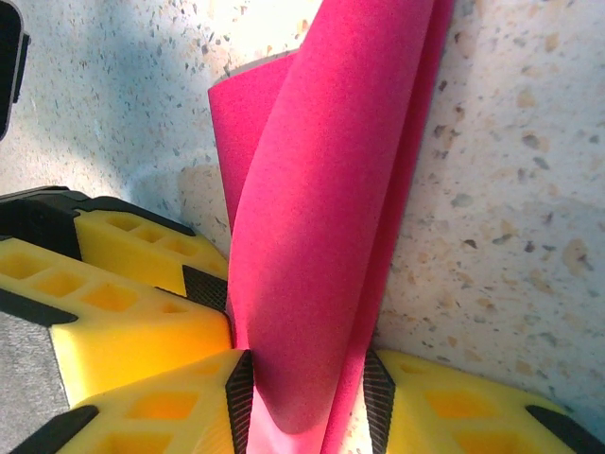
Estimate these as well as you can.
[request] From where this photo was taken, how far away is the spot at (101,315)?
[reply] 8.3 cm
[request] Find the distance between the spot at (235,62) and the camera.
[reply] 10.3 cm
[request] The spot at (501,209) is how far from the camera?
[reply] 6.4 cm
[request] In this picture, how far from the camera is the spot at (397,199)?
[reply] 7.3 cm
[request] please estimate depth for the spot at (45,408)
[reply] 8.2 cm
